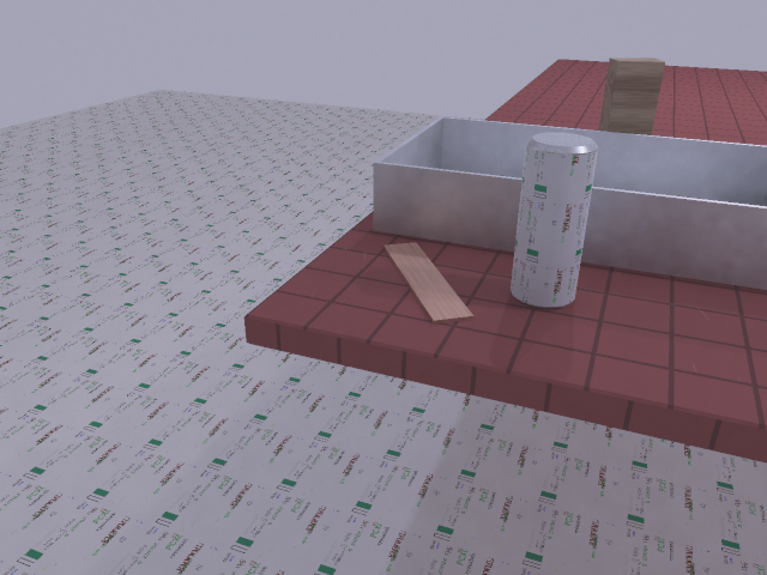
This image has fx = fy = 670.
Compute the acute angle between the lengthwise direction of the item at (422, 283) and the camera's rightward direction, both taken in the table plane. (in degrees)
about 76°

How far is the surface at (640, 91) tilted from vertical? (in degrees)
about 0°

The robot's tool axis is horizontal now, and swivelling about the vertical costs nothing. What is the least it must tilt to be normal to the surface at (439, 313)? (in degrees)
about 89°

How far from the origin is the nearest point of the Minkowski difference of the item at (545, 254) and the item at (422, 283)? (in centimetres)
about 4.4 centimeters

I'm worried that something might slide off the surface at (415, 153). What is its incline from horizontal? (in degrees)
about 90°

